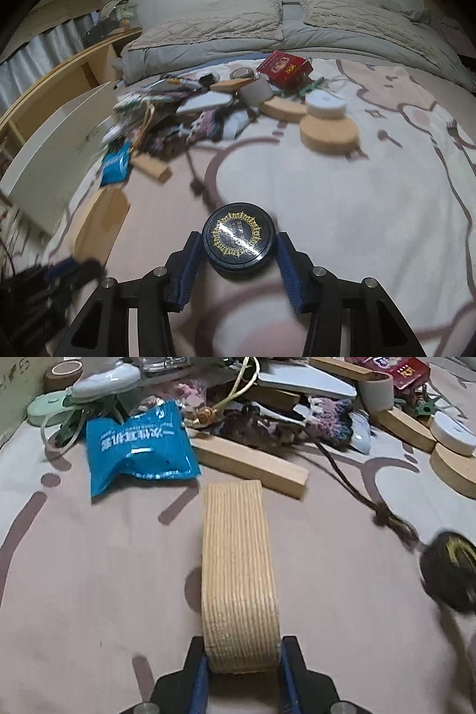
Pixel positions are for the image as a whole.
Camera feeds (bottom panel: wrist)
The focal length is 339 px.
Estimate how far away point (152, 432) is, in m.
0.188
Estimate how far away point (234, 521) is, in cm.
12.7
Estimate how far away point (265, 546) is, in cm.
11.8
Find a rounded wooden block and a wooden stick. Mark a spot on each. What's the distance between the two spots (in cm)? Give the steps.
Rounded wooden block: pixel (239, 571), depth ≈ 11.2 cm
Wooden stick: pixel (249, 463), depth ≈ 19.6 cm
Gap across the image ≈ 6.2 cm
Depth gap = 19.6 − 11.2 = 8.4 cm
Straight-line distance = √(gap across the image² + depth gap²) = √(6.2² + 8.4²) = 10.4 cm
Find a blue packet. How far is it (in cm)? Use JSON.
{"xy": [139, 444], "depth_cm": 18.3}
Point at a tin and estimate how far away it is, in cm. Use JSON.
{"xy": [454, 571], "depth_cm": 14.8}
